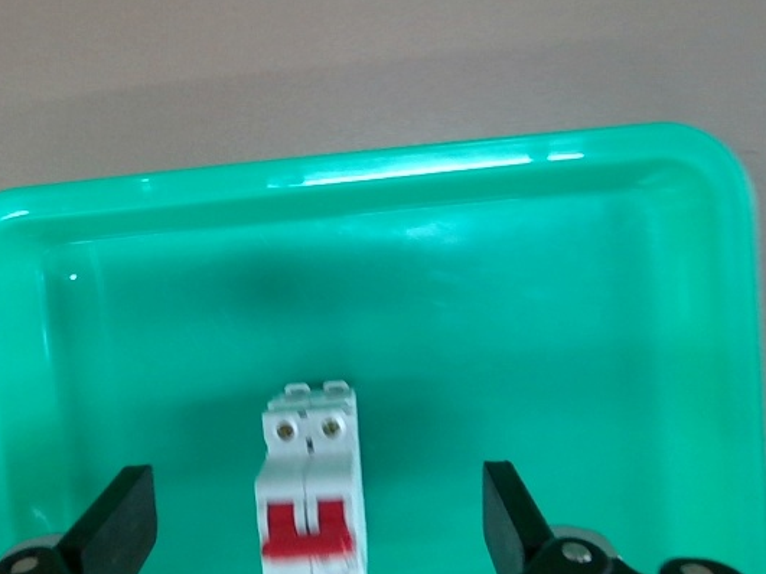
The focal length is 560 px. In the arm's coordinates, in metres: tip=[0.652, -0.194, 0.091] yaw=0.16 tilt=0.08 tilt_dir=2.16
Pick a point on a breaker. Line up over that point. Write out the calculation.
Breaker: pixel (309, 483)
Spot straight below the gripper: (331, 414)
Gap right in the picture ~ -0.007 m
Gap up in the picture ~ -0.019 m
Picture right, in the arm's axes = (cos(yaw), sin(yaw)) = (cos(0.16), sin(0.16)) = (0.987, 0.159)
Picture up, in the arm's axes = (-sin(yaw), cos(yaw)) = (-0.159, 0.987)
Move = gap right * picture right + gap up * picture up = -0.007 * (0.987, 0.159) + (-0.019) * (-0.159, 0.987) = (-0.004, -0.020) m
Goal = tip + move = (0.652, -0.194) + (-0.004, -0.020) = (0.648, -0.214) m
Distance to move = sqrt((-0.004)**2 + (-0.020)**2) = 0.02040 m
Lined up to begin with (within 0.02 m)? 0.02040 >= 0.02, so no
